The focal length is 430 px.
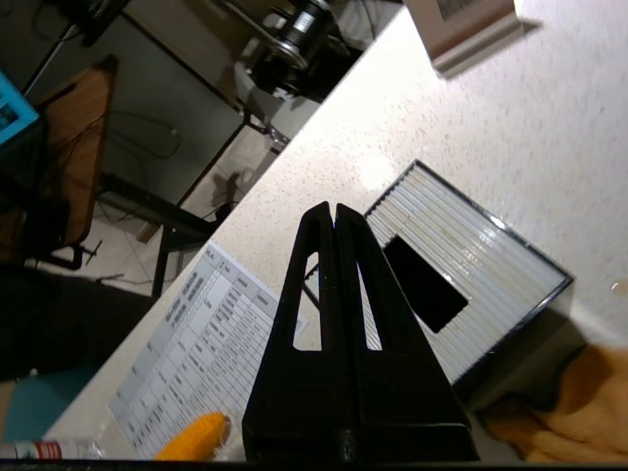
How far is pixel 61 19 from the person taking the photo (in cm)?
125.6

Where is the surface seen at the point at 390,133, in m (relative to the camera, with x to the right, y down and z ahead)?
(0.093, -0.124, 0.523)

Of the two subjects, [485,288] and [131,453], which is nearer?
[485,288]

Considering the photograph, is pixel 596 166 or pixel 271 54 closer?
pixel 596 166

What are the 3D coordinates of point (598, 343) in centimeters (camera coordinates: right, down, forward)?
(23.6, 9.0, 35.9)

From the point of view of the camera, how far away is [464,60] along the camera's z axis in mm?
502

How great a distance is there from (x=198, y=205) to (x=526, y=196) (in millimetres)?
1721

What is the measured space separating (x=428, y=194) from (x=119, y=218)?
188.5 centimetres

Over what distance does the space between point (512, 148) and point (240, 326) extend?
1.232 feet

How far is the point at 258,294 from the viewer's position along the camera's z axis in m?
0.547

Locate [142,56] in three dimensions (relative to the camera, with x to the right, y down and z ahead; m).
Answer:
(-0.631, -0.660, 1.549)

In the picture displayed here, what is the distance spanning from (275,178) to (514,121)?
0.988 ft

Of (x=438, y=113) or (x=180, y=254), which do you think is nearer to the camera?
(x=438, y=113)

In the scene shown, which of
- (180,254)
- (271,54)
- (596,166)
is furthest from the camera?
(180,254)

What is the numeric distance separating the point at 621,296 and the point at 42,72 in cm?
157.0

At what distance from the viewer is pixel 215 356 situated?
0.549 m

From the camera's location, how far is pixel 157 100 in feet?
5.528

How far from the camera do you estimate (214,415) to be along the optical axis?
50.5cm

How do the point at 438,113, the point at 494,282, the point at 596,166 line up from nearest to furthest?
the point at 494,282 → the point at 596,166 → the point at 438,113

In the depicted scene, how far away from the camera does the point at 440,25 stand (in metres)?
0.469

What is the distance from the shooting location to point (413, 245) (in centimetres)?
30.4

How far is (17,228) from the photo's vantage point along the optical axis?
3.282ft

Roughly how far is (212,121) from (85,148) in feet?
3.139
